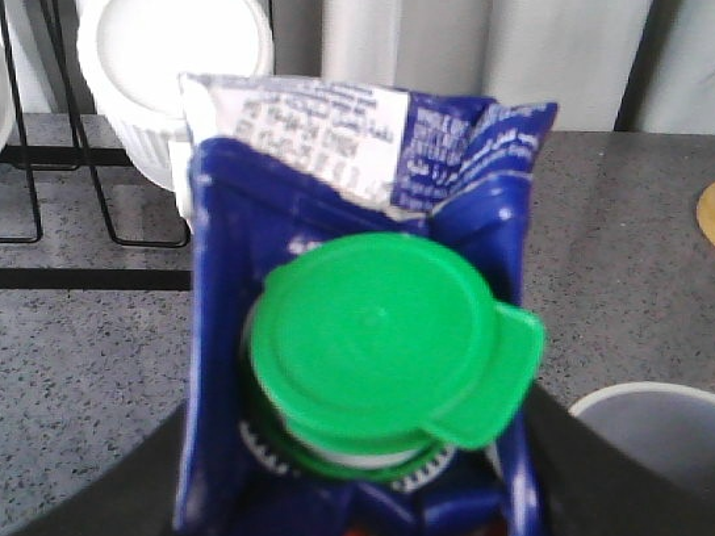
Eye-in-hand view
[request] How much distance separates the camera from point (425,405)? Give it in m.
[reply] 0.071 m
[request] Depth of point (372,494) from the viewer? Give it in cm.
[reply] 7.9 cm
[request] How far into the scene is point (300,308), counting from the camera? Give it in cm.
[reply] 7.8 cm
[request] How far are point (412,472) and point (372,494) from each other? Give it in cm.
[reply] 0.5 cm
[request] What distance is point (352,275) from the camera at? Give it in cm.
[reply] 8.0 cm
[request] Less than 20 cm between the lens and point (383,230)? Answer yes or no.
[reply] yes
